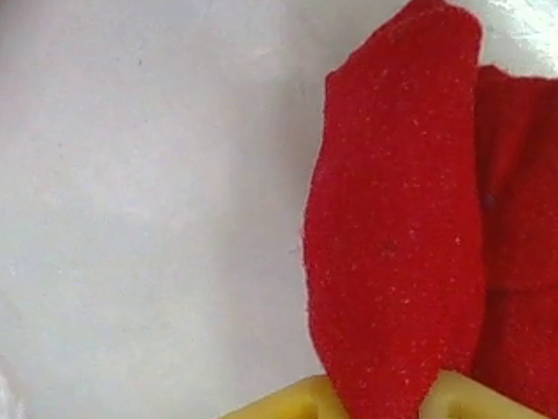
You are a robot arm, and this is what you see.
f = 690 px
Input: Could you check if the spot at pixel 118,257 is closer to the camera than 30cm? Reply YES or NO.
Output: YES.
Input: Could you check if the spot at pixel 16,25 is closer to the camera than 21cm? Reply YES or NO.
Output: YES.
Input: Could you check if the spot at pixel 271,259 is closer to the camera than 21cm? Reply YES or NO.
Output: YES.
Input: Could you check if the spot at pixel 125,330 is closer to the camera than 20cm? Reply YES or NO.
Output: YES.
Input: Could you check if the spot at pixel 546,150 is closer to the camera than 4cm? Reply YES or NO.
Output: NO.
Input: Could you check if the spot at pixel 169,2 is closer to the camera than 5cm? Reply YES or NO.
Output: NO.
